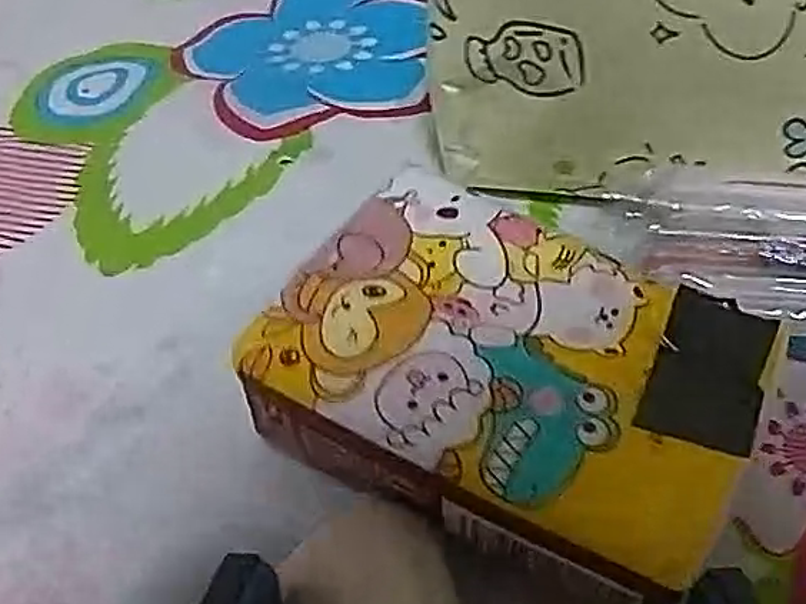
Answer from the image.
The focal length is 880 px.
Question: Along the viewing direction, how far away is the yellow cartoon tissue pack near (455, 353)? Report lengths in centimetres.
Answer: That's 12.8 centimetres.

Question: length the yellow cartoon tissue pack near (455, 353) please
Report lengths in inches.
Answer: I'd guess 2.9 inches.

